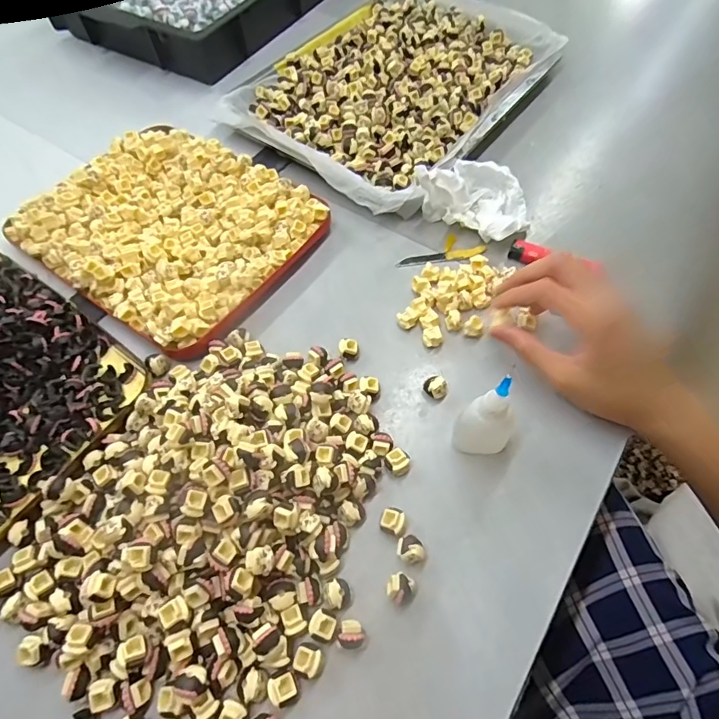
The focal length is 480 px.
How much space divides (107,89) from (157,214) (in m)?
0.275

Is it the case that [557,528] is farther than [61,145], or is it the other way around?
[61,145]

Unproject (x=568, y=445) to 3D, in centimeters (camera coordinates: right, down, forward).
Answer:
(14.6, 6.0, 33.4)

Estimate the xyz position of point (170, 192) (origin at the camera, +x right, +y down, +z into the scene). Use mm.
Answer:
(-183, -162, 455)

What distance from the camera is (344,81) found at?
510 mm

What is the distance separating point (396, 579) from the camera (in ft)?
0.930

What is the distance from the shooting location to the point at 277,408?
32.8cm

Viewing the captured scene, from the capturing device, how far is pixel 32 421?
0.337m

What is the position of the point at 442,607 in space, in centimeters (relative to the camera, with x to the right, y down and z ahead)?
(4.9, 14.7, 28.6)

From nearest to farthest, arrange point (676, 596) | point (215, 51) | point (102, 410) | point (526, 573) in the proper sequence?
point (526, 573) → point (102, 410) → point (676, 596) → point (215, 51)

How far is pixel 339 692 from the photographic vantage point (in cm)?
27.0

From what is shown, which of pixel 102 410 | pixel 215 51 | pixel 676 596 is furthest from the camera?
pixel 215 51

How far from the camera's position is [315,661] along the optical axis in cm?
26.4

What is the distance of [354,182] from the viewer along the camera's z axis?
44.1 centimetres

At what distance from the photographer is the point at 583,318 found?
1.026ft

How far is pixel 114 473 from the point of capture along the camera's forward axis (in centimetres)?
31.8

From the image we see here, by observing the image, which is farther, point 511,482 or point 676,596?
point 676,596

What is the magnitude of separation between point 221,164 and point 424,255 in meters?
0.219

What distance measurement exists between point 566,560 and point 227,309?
0.986 feet

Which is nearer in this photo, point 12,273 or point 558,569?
point 558,569

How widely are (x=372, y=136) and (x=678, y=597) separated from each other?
0.491 meters

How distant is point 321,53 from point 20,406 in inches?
19.07

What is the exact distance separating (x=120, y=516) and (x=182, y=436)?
5.5 cm
